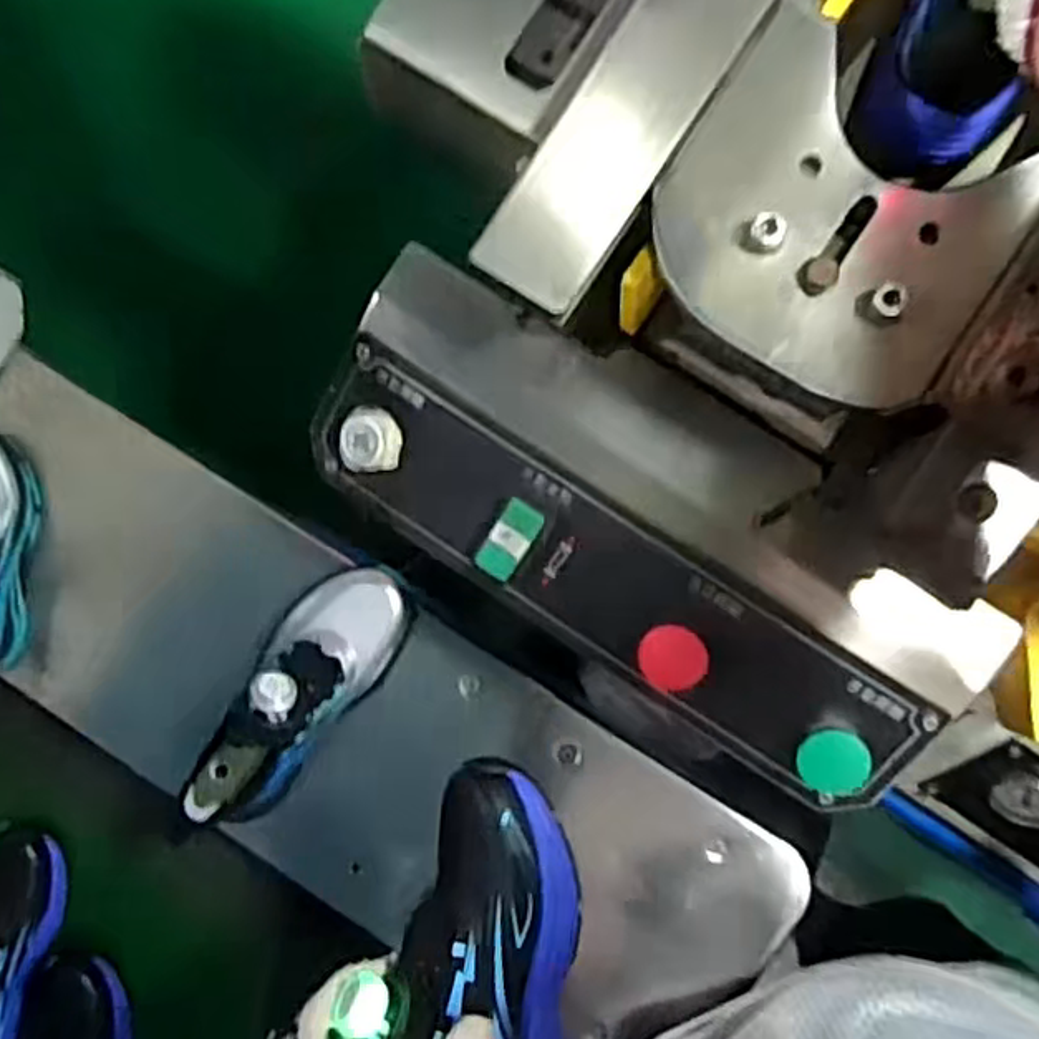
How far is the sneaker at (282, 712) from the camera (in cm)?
73.6
